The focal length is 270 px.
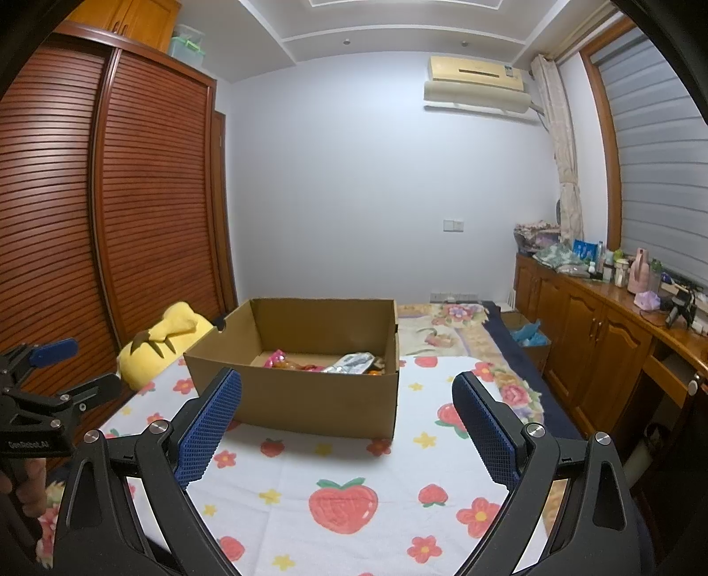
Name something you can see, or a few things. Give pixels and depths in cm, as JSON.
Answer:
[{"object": "floral bedspread", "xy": [447, 328], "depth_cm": 125.8}, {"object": "pink packet", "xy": [277, 358], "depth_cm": 49.7}]

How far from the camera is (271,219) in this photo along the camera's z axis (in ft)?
7.306

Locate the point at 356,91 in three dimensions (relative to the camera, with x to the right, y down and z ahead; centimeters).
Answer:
(7.5, -163.7, 176.7)

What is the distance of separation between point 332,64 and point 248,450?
2.566 meters

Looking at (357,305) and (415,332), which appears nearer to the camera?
(357,305)

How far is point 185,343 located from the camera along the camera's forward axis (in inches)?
29.91

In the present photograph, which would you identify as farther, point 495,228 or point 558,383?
point 495,228

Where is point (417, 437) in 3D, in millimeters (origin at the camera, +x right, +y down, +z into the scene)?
(98, 201, 336)

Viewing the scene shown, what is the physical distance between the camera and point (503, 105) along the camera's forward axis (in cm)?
150.1

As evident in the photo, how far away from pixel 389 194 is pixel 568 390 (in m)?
1.861

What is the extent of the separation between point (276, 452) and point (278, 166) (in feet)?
7.307

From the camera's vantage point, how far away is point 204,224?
123.3 cm

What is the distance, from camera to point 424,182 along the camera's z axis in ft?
6.332

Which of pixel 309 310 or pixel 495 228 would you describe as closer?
pixel 309 310

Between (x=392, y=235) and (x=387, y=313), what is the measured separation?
1.692m

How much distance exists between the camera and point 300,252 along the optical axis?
7.479ft

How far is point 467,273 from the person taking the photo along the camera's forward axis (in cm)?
209.4

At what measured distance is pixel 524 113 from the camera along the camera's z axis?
1495mm
